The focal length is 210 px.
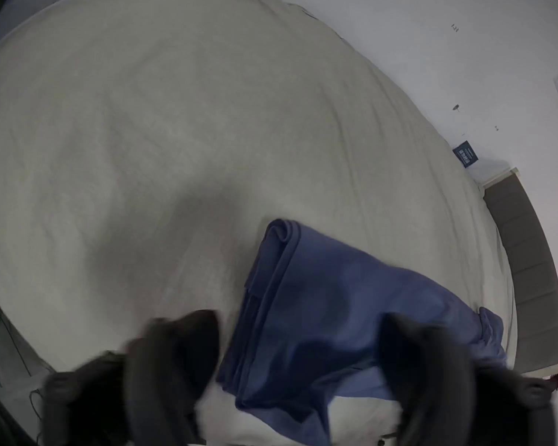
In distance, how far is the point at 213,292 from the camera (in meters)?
0.118

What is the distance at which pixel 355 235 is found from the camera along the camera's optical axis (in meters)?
0.189

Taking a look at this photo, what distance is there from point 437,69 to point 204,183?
1182 mm

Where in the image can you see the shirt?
(330,297)

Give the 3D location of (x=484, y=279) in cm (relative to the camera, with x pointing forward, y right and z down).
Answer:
(38.6, 57.3, 17.0)

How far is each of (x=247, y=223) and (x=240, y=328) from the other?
0.069m

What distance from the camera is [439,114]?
2.622 feet

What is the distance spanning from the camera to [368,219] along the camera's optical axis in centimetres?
20.6

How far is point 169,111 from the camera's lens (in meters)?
0.146

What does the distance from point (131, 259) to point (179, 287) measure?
0.109 feet

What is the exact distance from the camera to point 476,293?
0.330 meters

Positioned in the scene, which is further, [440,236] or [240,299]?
[440,236]

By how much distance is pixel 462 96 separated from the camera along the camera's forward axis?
658mm

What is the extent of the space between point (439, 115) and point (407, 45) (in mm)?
422

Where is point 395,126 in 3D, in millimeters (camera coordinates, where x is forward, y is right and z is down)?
(381, 252, -214)

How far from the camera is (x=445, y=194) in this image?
397 millimetres

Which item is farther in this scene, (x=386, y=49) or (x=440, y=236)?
(x=386, y=49)

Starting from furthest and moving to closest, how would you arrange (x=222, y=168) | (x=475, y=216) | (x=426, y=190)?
1. (x=475, y=216)
2. (x=426, y=190)
3. (x=222, y=168)
